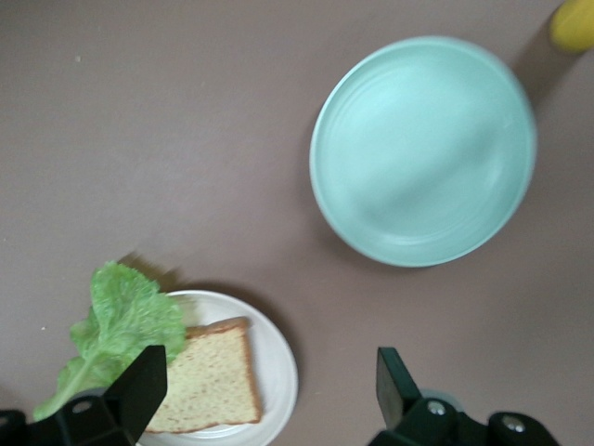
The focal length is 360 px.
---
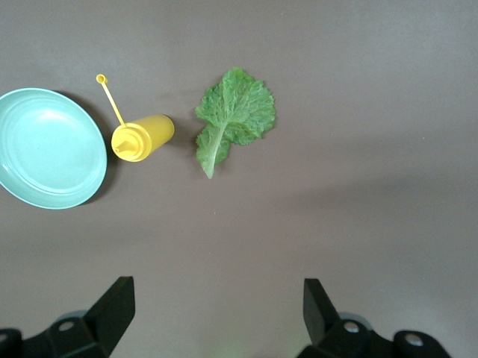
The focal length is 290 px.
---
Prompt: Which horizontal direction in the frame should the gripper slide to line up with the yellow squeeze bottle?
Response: Left.

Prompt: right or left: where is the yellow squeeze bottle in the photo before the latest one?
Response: Right.

